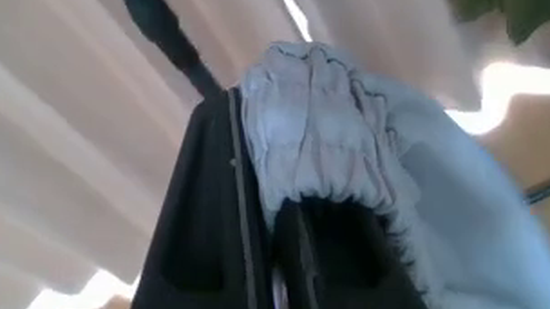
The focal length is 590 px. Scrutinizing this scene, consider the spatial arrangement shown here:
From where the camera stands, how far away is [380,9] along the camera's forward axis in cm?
96.1

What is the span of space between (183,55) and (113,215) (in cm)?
74.9

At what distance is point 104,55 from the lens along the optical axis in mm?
865

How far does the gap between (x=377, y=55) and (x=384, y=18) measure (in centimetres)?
7.7

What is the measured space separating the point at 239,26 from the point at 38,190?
491 mm

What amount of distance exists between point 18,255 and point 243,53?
0.652 m

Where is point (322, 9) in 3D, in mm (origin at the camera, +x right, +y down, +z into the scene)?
(70, -223, 913)

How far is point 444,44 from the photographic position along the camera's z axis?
1.054 meters

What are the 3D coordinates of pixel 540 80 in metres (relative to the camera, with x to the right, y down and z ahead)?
(0.509, -0.145, 1.200)

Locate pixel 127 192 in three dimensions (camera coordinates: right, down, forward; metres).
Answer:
(-0.296, 0.076, 1.142)

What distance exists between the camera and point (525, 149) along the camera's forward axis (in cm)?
120.2

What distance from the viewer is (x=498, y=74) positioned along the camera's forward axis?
3.789ft

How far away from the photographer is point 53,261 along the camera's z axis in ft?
4.068

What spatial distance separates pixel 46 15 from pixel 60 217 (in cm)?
48.5

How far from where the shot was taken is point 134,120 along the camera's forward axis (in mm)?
999

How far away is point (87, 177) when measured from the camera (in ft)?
3.523

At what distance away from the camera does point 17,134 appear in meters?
0.939
